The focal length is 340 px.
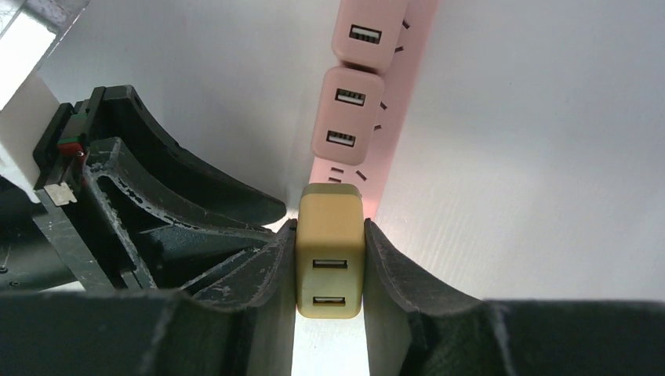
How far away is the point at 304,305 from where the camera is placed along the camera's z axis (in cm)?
12.9

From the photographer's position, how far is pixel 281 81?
0.704ft

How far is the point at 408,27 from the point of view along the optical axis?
0.566 feet

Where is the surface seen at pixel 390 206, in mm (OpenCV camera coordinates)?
(38, 13, 233)

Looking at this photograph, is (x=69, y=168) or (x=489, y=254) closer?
(x=69, y=168)

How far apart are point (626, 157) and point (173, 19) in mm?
295

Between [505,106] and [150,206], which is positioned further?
[505,106]

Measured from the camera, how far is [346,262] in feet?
0.407

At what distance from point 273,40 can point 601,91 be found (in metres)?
0.200

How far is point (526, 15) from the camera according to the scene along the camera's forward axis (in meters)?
0.191

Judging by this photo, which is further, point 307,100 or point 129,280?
point 307,100

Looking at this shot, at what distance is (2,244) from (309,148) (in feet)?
0.512

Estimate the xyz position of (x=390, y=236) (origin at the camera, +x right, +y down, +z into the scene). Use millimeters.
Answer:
(39, 34, 240)

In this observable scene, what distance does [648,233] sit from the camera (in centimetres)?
22.2

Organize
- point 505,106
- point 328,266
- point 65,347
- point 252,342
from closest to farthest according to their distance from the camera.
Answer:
point 65,347
point 252,342
point 328,266
point 505,106

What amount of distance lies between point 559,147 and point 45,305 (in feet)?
0.816

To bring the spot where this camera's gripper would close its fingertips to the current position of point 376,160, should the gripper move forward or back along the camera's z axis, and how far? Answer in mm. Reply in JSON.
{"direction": "forward", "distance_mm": 46}

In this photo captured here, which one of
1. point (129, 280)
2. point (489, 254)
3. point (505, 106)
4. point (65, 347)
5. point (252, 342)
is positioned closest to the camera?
point (65, 347)

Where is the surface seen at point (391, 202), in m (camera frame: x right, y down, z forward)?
(0.039, 0.010, 0.232)

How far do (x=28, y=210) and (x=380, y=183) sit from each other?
0.541ft

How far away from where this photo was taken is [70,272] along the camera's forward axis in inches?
5.85

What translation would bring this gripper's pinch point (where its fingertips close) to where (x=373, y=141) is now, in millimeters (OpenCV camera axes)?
(23, -43, 42)

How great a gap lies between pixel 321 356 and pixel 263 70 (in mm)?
226

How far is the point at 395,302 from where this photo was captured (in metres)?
0.066

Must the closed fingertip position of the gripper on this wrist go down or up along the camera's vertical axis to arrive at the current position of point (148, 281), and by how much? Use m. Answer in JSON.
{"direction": "down", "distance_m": 0.026}

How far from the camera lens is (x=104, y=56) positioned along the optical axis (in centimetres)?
22.0

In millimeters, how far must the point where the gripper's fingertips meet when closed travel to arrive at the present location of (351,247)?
31
